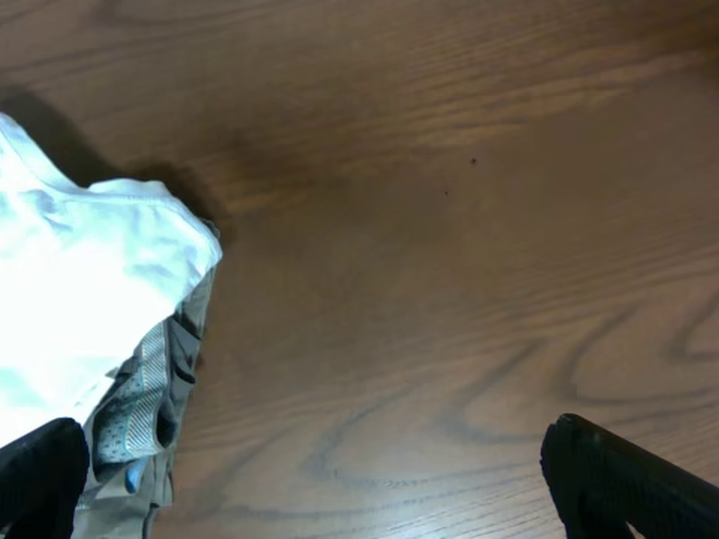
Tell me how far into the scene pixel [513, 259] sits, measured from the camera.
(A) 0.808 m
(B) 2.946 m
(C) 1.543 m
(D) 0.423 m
D
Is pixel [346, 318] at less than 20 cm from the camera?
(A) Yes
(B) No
B
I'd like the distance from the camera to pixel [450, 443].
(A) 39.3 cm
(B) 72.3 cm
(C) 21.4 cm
A
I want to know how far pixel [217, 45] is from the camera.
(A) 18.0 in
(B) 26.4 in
A
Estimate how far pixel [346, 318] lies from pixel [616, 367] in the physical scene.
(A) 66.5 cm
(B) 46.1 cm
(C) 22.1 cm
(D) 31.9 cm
C
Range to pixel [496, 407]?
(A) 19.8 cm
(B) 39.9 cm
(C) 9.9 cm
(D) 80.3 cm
B
